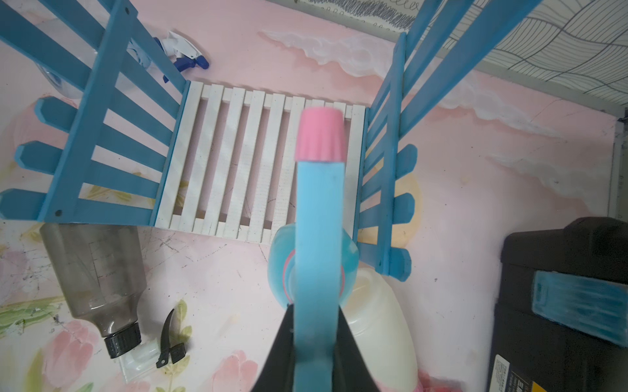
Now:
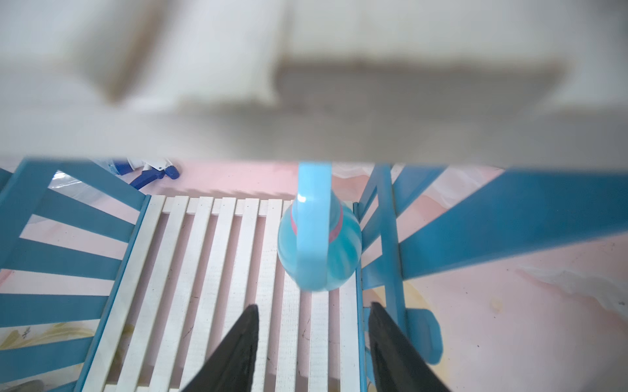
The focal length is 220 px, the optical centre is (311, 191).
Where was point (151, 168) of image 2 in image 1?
[184, 55]
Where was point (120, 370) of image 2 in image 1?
[181, 208]
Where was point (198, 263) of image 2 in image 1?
[235, 138]
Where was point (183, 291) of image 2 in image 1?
[225, 157]
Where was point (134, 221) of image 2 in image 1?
[179, 102]
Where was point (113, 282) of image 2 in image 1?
[168, 148]
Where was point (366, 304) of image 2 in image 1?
[367, 176]
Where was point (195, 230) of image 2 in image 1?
[231, 116]
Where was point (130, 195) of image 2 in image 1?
[174, 75]
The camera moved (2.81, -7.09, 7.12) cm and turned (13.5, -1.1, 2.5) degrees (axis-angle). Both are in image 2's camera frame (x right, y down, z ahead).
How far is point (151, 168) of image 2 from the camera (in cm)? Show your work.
Match in image 1: (184, 55)
Lens distortion: small, but non-square pixels can throw off triangulation
Estimated depth ≈ 31.6 cm
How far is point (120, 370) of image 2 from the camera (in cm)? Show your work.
Match in image 1: (181, 208)
Lens distortion: small, but non-square pixels can throw off triangulation
Estimated depth ≈ 22.5 cm
